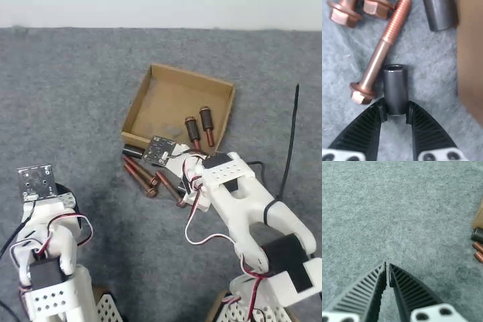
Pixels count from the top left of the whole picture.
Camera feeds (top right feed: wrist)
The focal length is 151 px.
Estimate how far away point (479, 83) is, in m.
0.09
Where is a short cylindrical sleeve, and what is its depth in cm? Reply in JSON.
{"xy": [395, 85], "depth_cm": 10.5}
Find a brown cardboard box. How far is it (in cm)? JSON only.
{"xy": [473, 60], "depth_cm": 8.8}
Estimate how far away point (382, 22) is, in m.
0.10
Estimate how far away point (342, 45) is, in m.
0.10
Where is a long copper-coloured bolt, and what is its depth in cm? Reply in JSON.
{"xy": [381, 56], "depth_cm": 10.3}
